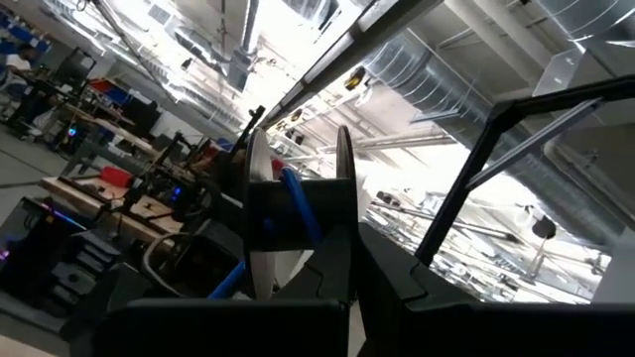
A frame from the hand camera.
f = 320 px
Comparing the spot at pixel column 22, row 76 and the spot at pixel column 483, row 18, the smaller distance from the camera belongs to the spot at pixel column 483, row 18.
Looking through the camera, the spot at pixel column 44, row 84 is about 16 ft away.
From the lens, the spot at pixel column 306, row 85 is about 10 ft away.
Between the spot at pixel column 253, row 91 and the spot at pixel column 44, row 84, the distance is 10 ft.
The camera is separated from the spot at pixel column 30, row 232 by 7 ft.
